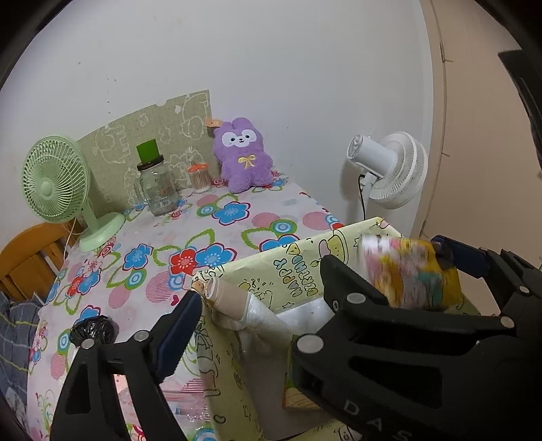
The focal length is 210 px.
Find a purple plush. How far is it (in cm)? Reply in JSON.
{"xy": [242, 154], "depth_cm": 48.1}
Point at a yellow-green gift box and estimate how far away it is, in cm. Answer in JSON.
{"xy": [305, 261], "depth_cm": 18.7}
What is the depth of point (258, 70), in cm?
46.4
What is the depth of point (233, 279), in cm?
16.9
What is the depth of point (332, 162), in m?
0.726
